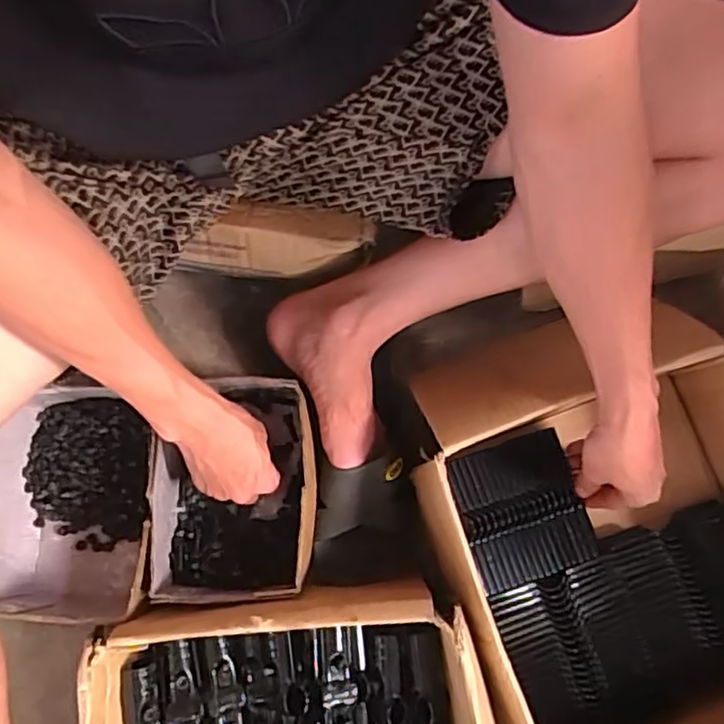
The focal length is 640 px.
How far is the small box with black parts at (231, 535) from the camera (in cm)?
62.1
